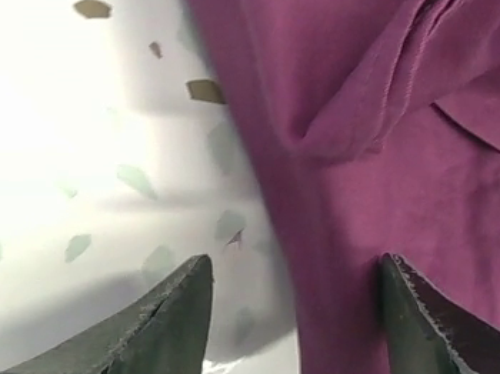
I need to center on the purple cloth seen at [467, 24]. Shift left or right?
Right.
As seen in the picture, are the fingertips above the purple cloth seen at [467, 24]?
No.
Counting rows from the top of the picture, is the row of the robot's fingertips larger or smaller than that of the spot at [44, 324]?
Smaller.
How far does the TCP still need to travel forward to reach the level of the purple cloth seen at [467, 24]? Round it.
4 centimetres.
